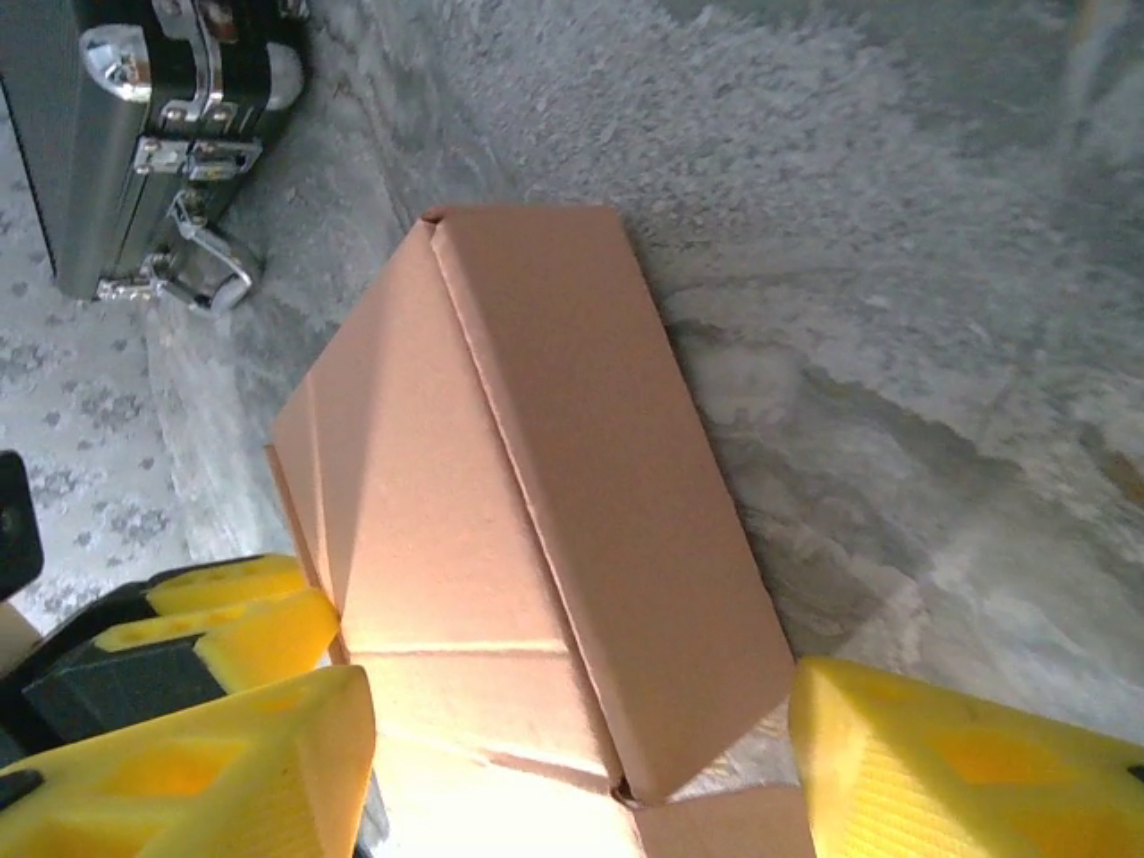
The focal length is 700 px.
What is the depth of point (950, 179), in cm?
9.6
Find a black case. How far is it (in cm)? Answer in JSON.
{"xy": [149, 102], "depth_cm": 21.6}
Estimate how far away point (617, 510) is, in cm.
12.0
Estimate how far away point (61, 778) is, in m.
0.063
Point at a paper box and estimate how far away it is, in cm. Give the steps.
Location: (510, 508)
Endpoints: (402, 243), (618, 786)
Size in pixels = √((618 - 402)² + (786 - 243)²) = 584 px
Physical size ≈ 9.8 cm
Distance from the camera = focal length · physical size / size in pixels = 700 · 9.8 / 584 = 11.7 cm
